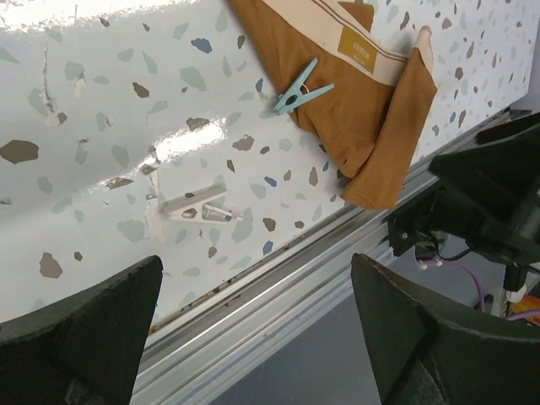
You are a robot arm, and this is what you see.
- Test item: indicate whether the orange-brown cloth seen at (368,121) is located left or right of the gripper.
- The answer is right.
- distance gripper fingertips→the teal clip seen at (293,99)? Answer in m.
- It's 0.178 m.
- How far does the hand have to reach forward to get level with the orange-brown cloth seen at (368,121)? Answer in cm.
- I'd say 20.8 cm.
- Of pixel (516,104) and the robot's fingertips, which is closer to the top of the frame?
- Pixel (516,104) is closer to the top edge than the robot's fingertips.
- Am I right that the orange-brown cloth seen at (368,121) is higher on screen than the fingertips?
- Yes.
